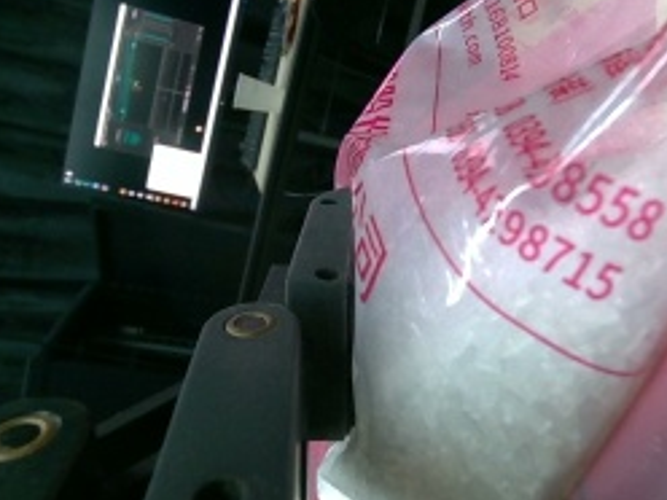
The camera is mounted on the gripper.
Operator: How much further from the camera does the spot at (181, 237) appear to be than the spot at (636, 278) in m?
Robot: Approx. 1.84 metres.
Operator: Of the spot at (9, 326) and the spot at (138, 383), which has the smaller depth?
Robot: The spot at (138, 383).
Operator: What is the true 3D distance from the spot at (636, 278) to the spot at (281, 33) in m?
Robot: Approx. 1.44 metres.
Operator: Is the camera more than 2 metres away from the spot at (294, 111)? Reply YES or NO.
Robot: NO.
Operator: Can you see whether the spot at (281, 33) or the spot at (103, 44) is farther from the camera?
Robot: The spot at (103, 44).
Operator: Using depth, how far is the spot at (294, 111) from the spot at (138, 383) in m?
Robot: Approx. 0.89 metres.
Operator: Determine the distance from the spot at (181, 237) to the spot at (103, 44). Give it in m.
Robot: Approx. 0.60 metres.
